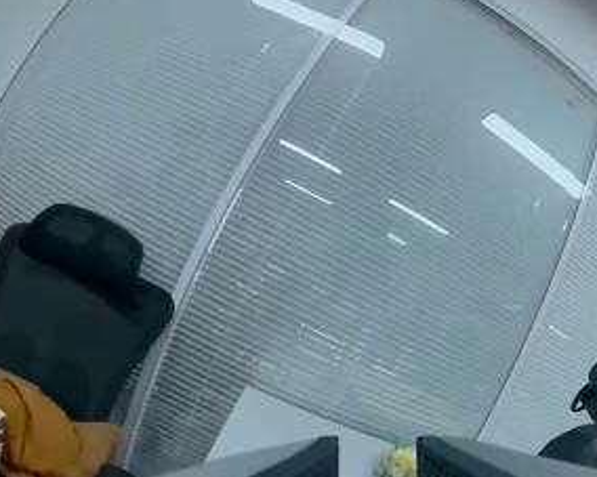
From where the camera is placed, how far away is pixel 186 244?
0.964 metres

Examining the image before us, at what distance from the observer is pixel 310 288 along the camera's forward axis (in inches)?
36.80

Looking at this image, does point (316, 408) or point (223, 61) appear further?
point (223, 61)

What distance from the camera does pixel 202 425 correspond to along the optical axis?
904 millimetres

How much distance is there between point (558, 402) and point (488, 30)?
5.025ft

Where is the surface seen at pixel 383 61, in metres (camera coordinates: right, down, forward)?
(0.265, -0.617, 1.014)

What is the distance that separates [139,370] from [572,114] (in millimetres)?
1869

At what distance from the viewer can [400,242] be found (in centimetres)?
93.7

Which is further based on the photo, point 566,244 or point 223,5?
point 223,5

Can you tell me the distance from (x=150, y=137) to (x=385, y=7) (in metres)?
0.937

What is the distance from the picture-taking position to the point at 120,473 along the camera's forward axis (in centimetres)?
51.2

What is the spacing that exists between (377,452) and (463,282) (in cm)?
59.7

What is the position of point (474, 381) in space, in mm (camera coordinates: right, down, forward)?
(573, 476, 873)

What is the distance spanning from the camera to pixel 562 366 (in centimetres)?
85.9

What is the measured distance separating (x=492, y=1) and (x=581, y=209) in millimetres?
962

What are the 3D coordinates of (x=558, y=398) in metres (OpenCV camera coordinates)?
(0.973, 0.602, 0.845)

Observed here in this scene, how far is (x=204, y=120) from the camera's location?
1008 mm

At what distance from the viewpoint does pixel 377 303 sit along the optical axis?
3.015ft

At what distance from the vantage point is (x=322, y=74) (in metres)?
1.013

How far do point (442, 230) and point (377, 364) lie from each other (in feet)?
1.570

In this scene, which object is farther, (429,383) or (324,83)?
(324,83)
